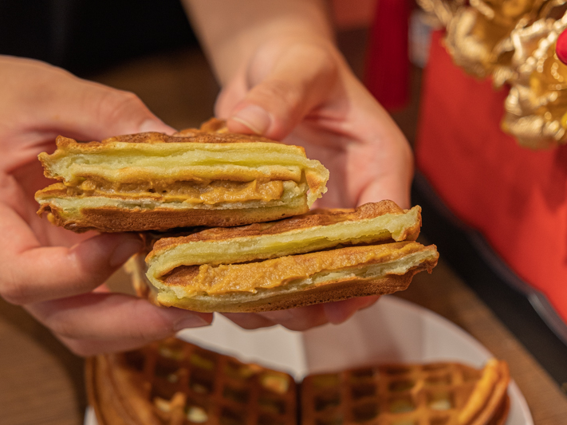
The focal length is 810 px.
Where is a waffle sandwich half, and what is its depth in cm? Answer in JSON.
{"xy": [288, 261], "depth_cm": 23.9}
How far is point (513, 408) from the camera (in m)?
0.32
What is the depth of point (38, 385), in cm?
35.8
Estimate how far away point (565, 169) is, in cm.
31.9
